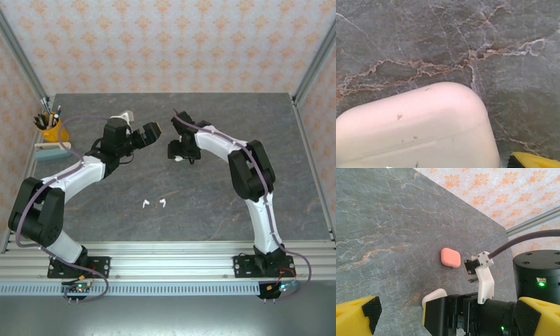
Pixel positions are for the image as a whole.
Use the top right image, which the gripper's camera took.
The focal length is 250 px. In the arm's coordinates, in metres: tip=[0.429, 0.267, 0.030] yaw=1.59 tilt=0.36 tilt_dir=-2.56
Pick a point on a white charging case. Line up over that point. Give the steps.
White charging case: at (414, 148)
Going straight down, the gripper lands at: (417, 163)
Error right in the image ≈ 0.001 m
Error up in the image ≈ 0.011 m
Image right, in the arm's axes = (cos(yaw), sin(yaw)) = (cos(1.59), sin(1.59)) = (-0.019, 1.000)
Image up, in the arm's axes = (-sin(yaw), cos(yaw)) = (-1.000, -0.019)
Move = error right × image right + error up × image up = 0.001 × (-0.019, 1.000) + 0.011 × (-1.000, -0.019) = (-0.011, 0.001) m
Goal = tip + move = (0.429, 0.267) + (-0.011, 0.001) = (0.418, 0.268) m
Length of the move = √((-0.011)² + 0.001²) = 0.011 m
Lined up before moving (within 0.02 m)? 0.011 < 0.02, so yes
